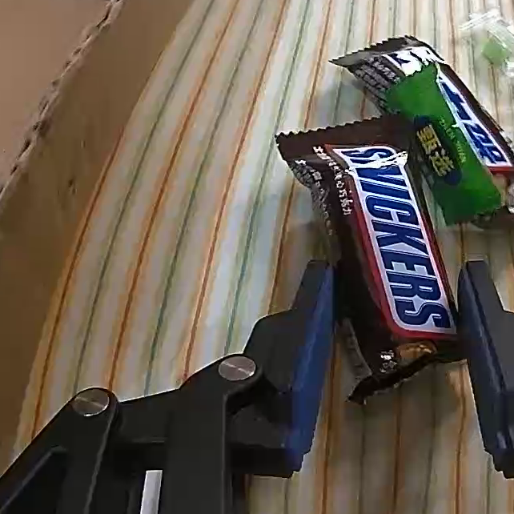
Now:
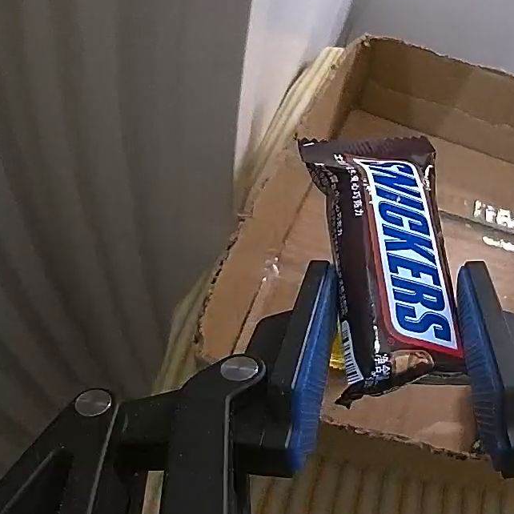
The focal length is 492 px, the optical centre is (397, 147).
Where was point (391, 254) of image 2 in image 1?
moved
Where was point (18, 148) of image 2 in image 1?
out of view
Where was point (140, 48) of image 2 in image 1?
out of view
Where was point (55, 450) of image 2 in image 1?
on the gripper
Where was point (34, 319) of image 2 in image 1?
out of view
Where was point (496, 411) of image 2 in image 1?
on the gripper
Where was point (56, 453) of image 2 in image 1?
on the gripper
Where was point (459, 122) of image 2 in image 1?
out of view
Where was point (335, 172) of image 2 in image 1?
moved
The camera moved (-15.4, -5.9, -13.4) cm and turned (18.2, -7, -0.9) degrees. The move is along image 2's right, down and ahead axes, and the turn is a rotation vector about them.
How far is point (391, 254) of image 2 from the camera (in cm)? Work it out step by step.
Match in image 1: it moved, so can't triangulate
Depth by eye: about 11.8 cm
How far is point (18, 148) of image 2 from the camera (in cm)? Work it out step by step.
Match in image 1: out of view, so can't triangulate
Depth by eye: about 22.1 cm
